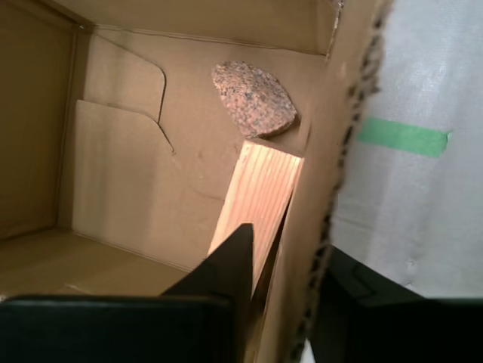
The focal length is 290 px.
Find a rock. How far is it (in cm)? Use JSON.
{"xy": [257, 102], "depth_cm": 20.6}
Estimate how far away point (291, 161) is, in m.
0.165
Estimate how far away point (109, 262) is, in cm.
24.8
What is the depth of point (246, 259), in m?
0.077
